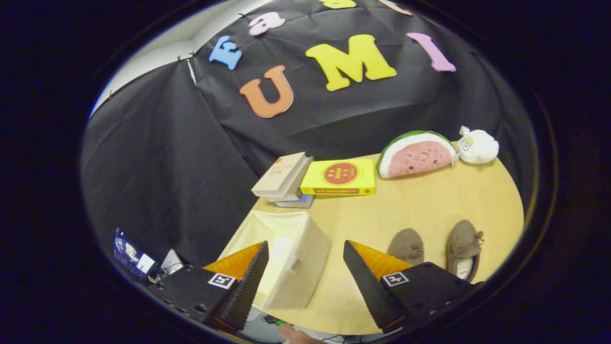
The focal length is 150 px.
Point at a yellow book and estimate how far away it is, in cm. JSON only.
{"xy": [336, 177], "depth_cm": 55.4}
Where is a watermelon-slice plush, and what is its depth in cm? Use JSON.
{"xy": [421, 151], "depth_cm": 40.5}
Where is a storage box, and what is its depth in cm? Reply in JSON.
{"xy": [298, 241], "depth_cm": 26.3}
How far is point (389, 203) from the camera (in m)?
0.42
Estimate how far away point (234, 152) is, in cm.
105.1
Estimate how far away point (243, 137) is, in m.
0.99
